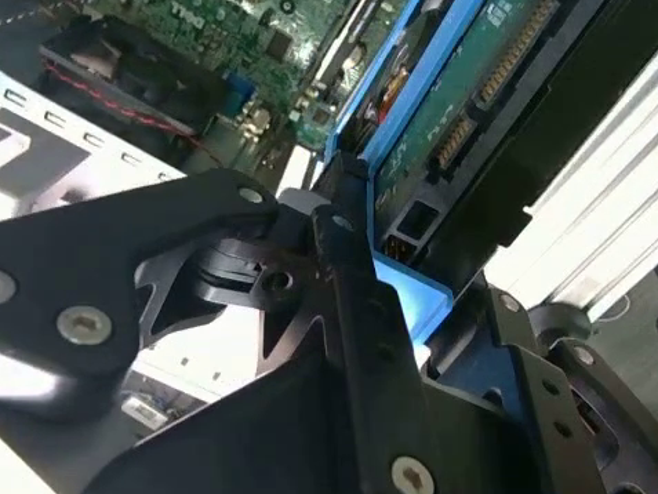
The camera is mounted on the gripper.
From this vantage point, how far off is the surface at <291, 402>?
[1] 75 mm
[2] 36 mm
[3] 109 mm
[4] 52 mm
1
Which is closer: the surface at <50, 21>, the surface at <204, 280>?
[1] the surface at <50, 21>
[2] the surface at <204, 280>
2
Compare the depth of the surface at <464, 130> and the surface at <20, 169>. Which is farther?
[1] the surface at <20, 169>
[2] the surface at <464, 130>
1
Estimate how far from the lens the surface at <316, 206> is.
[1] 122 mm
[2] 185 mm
1
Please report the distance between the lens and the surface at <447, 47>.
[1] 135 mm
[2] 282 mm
1
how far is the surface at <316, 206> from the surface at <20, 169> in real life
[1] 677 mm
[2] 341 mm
2
